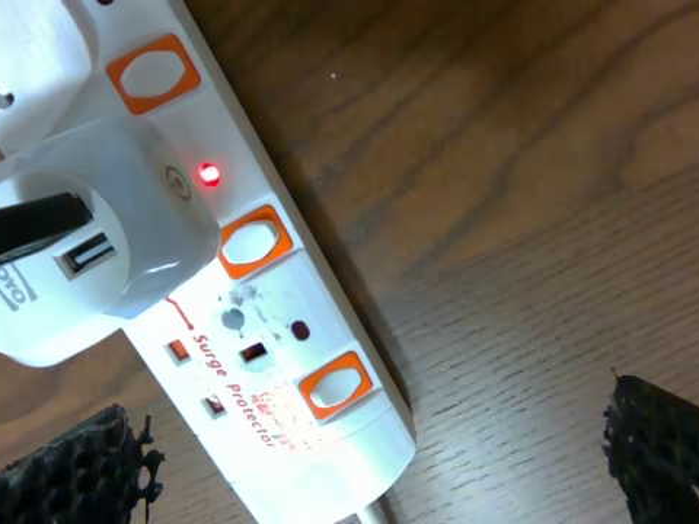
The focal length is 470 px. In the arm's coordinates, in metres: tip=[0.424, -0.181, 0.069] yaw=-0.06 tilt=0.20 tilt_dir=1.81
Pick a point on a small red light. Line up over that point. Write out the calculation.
Small red light: pixel (207, 175)
Where the gripper would land: (366, 303)
Offset right in the image ≈ -0.046 m
Offset up in the image ≈ 0.047 m
Image right, in the arm's axes = (cos(yaw), sin(yaw)) = (cos(-0.06), sin(-0.06)) = (0.998, -0.060)
Image up, in the arm's axes = (-sin(yaw), cos(yaw)) = (0.060, 0.998)
Move = offset right · image right + offset up · image up = -0.046 · (0.998, -0.060) + 0.047 · (0.060, 0.998) = (-0.043, 0.050) m
New position = tip + move = (0.424, -0.181) + (-0.043, 0.050) = (0.381, -0.131) m
Length of the move = √((-0.043)² + 0.050²) = 0.066 m
Already lined up (within 0.02 m)? 0.066 ≥ 0.02, so no
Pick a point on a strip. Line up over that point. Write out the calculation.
Strip: pixel (286, 335)
Where the gripper would land: (366, 303)
Offset right in the image ≈ -0.024 m
Offset up in the image ≈ -0.002 m
Image right, in the arm's axes = (cos(yaw), sin(yaw)) = (cos(-0.06), sin(-0.06)) = (0.998, -0.060)
Image up, in the arm's axes = (-sin(yaw), cos(yaw)) = (0.060, 0.998)
Move = offset right · image right + offset up · image up = -0.024 · (0.998, -0.060) + (-0.002) · (0.060, 0.998) = (-0.024, -0.001) m
New position = tip + move = (0.424, -0.181) + (-0.024, -0.001) = (0.400, -0.182) m
Length of the move = √((-0.024)² + (-0.001)²) = 0.024 m
Already lined up (within 0.02 m)? 0.024 ≥ 0.02, so no
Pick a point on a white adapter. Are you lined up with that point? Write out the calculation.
White adapter: pixel (82, 277)
Where the gripper would land: (366, 303)
Offset right in the image ≈ -0.065 m
Offset up in the image ≈ 0.025 m
Image right, in the arm's axes = (cos(yaw), sin(yaw)) = (cos(-0.06), sin(-0.06)) = (0.998, -0.060)
Image up, in the arm's axes = (-sin(yaw), cos(yaw)) = (0.060, 0.998)
Move = offset right · image right + offset up · image up = -0.065 · (0.998, -0.060) + 0.025 · (0.060, 0.998) = (-0.063, 0.029) m
New position = tip + move = (0.424, -0.181) + (-0.063, 0.029) = (0.361, -0.152) m
Length of the move = √((-0.063)² + 0.029²) = 0.069 m
Lined up (within 0.02 m)? 0.069 ≥ 0.02, so no
